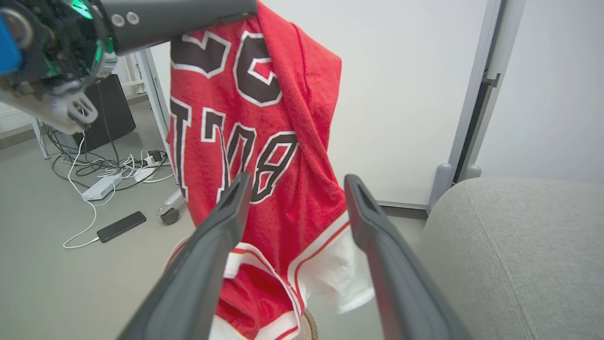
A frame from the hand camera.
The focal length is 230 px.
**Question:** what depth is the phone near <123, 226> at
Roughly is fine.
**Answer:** 34 in.

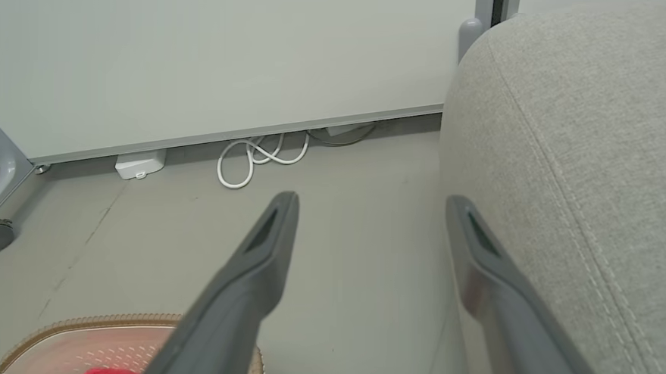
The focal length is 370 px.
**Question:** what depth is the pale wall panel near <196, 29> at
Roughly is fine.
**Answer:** 25 in.

